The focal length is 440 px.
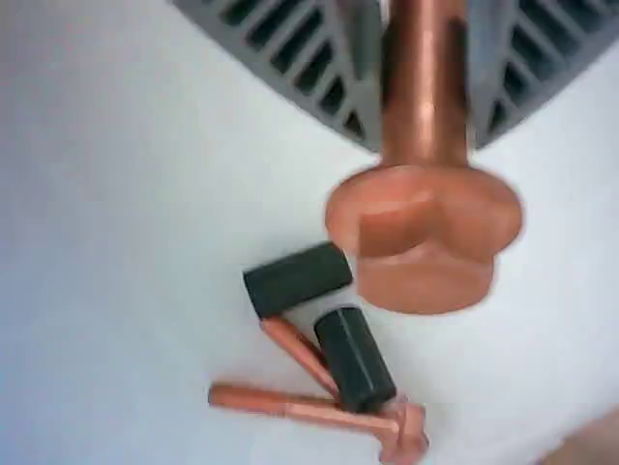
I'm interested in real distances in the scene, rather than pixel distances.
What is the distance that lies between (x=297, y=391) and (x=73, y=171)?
23.3cm

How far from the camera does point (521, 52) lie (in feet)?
0.220

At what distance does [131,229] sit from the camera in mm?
328

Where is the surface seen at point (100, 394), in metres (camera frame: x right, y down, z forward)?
(-0.141, 0.118, 0.312)

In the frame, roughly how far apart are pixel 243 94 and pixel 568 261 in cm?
25.5

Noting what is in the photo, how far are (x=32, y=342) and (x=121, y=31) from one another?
0.244 m

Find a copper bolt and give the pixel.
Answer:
(423, 228)

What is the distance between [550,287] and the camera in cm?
29.2

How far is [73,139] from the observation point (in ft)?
1.113

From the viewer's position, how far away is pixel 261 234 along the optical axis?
1.041 ft

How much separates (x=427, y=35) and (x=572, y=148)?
275 mm

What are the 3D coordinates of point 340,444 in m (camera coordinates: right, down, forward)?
(0.028, 0.143, 0.291)

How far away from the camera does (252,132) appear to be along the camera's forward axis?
0.328m

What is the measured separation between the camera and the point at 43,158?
13.39 inches

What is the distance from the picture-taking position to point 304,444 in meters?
0.294
